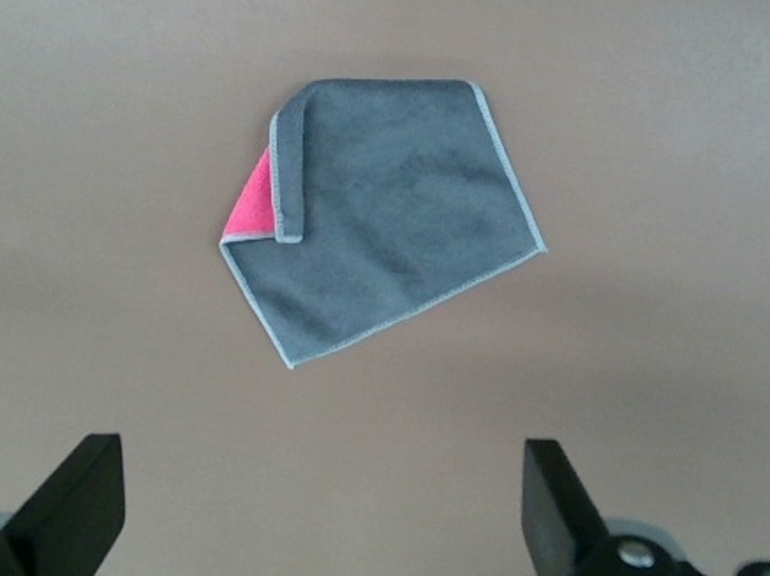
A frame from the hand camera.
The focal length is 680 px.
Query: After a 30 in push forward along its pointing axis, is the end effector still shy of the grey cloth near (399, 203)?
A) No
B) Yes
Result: A
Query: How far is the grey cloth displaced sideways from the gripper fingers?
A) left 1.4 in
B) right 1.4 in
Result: B
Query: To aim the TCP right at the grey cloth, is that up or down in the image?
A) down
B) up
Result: B
